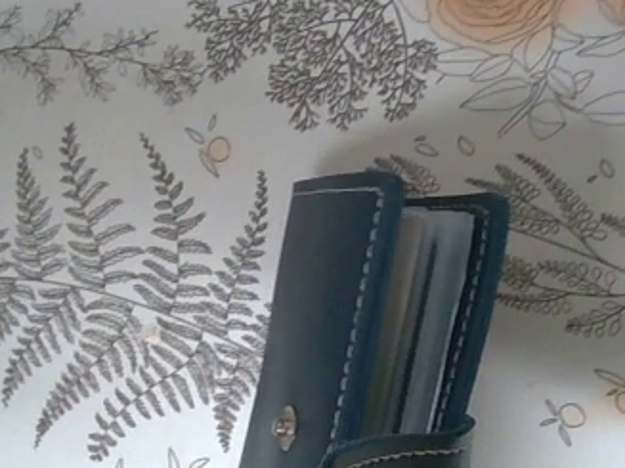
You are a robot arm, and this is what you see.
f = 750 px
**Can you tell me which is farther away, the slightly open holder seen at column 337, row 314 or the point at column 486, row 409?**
the point at column 486, row 409

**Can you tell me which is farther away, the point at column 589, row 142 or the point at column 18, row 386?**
the point at column 18, row 386

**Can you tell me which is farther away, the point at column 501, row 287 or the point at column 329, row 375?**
the point at column 501, row 287

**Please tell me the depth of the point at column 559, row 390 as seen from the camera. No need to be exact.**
18 cm

